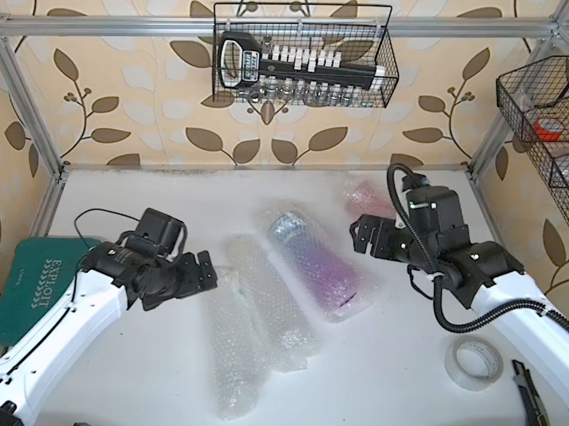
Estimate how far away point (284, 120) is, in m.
1.14
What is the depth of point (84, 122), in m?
1.16
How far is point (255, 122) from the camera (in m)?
1.15
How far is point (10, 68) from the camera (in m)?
1.00
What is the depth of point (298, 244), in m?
0.96
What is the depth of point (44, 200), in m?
1.23
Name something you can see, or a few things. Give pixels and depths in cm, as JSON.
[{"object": "black socket set holder", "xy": [244, 63], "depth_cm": 86.1}]
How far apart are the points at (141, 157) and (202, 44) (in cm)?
39.8
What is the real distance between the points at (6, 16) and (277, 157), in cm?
72.7
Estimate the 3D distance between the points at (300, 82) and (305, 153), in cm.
36.5
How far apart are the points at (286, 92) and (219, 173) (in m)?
0.37
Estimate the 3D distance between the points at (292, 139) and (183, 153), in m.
0.31
